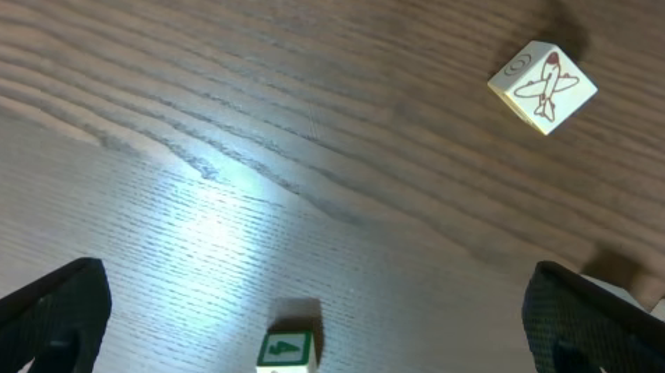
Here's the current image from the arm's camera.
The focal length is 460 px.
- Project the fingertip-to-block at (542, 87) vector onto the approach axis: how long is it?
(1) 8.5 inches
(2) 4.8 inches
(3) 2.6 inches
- 2
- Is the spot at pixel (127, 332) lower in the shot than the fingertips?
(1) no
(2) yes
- 2
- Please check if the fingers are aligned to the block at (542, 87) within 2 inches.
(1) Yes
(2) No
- 2
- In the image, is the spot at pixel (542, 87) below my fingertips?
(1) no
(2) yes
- 1
